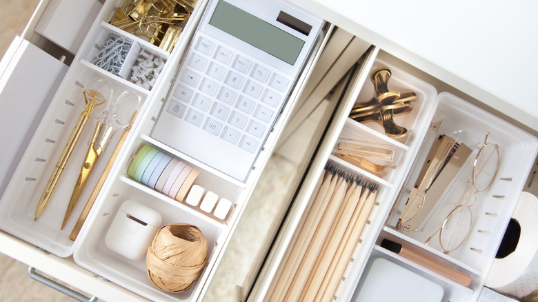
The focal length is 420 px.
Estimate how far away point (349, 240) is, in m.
0.425
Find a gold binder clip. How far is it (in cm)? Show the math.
Pixel: (384, 105)
Edges: (380, 67), (389, 136)
Span in pixels = sqrt((389 - 380)**2 + (136 - 67)**2) = 70 px
Real span ~ 7.1 cm
Depth = focal length * real span / span in pixels = 420 * 7.1 / 70 = 42.6 cm
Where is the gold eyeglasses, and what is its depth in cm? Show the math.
Pixel: (463, 209)
Edges: (443, 251), (496, 145)
Span in pixels = sqrt((496 - 443)**2 + (251 - 145)**2) = 119 px
Real span ~ 13.2 cm
Depth = focal length * real span / span in pixels = 420 * 13.2 / 119 = 46.6 cm
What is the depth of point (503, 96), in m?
0.290
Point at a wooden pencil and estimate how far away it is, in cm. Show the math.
Pixel: (295, 236)
Edges: (265, 300), (325, 169)
Span in pixels = sqrt((325 - 265)**2 + (300 - 169)**2) = 144 px
Real span ~ 15.3 cm
Depth = focal length * real span / span in pixels = 420 * 15.3 / 144 = 44.6 cm
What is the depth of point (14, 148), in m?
0.377
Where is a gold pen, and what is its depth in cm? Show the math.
Pixel: (101, 183)
Edges: (72, 239), (135, 111)
Span in pixels = sqrt((135 - 72)**2 + (239 - 111)**2) = 143 px
Real span ~ 13.8 cm
Depth = focal length * real span / span in pixels = 420 * 13.8 / 143 = 40.5 cm
